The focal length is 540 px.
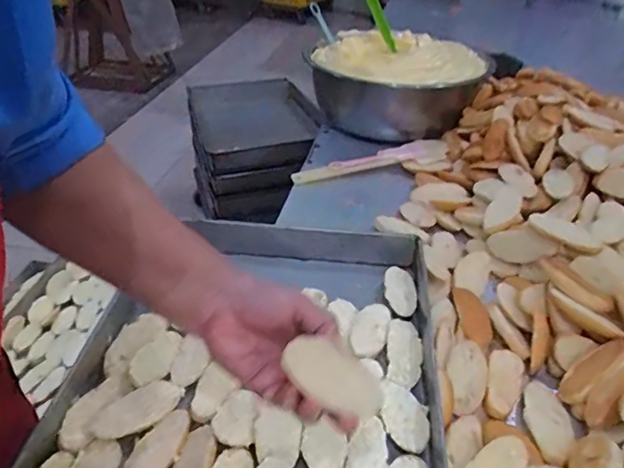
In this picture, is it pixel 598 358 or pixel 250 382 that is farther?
pixel 598 358

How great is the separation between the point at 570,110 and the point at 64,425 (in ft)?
3.133

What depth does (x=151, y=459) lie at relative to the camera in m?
0.497

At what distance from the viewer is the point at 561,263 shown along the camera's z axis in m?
0.664

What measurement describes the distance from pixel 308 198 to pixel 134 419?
0.507 metres

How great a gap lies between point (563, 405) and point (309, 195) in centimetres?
52.4

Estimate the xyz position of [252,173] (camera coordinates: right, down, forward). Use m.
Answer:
(-0.187, -0.190, 1.703)

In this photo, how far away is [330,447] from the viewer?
1.679 ft

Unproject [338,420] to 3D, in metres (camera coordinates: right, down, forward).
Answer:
(0.019, 0.138, 0.402)

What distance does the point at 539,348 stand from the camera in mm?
630

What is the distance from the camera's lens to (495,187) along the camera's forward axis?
35.26 inches

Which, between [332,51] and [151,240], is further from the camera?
[332,51]

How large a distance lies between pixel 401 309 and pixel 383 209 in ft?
0.889

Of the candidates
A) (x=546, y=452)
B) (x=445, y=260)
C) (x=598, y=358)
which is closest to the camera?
(x=546, y=452)

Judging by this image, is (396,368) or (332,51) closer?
(396,368)

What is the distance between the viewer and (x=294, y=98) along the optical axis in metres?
2.130

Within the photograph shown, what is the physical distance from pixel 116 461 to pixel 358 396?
0.814ft

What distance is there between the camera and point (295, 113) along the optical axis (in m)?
2.079

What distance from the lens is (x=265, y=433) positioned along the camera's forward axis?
51.7cm

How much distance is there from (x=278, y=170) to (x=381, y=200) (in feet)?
2.543

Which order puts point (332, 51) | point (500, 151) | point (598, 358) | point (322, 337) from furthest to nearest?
point (332, 51) > point (500, 151) > point (598, 358) > point (322, 337)

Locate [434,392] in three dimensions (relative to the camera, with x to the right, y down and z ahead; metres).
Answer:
(0.123, 0.159, 0.546)

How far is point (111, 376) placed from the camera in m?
0.568
